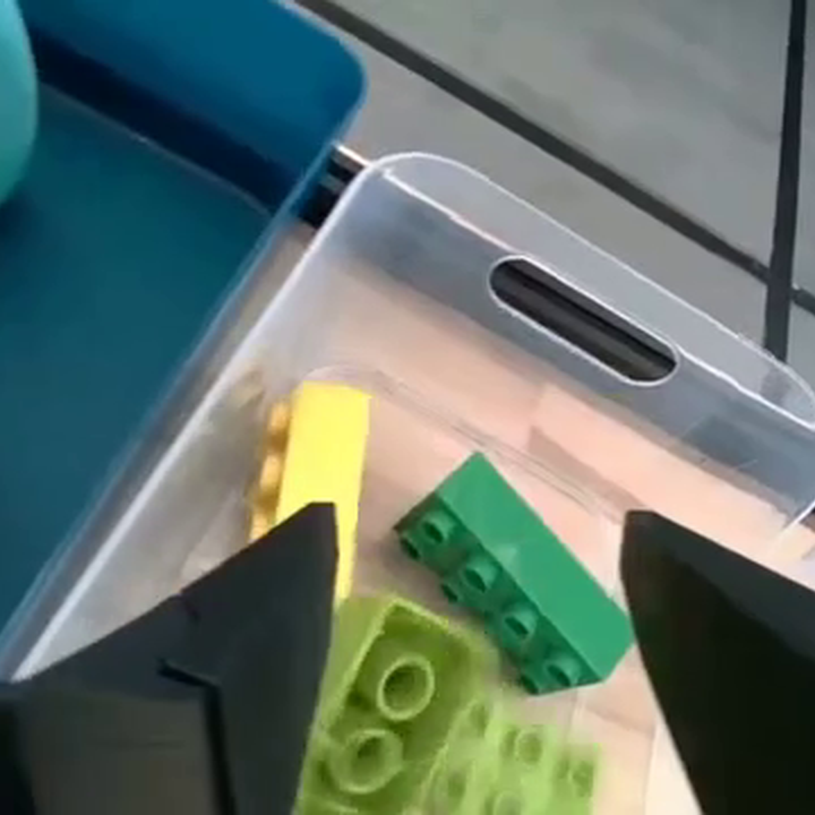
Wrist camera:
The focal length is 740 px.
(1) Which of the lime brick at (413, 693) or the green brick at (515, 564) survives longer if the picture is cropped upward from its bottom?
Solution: The green brick.
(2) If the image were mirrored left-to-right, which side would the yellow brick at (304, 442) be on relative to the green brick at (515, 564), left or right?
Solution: Right.
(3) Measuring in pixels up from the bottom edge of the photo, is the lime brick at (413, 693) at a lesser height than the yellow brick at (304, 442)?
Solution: Yes.
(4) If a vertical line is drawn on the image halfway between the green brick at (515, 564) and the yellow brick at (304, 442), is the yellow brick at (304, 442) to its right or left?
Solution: Left.
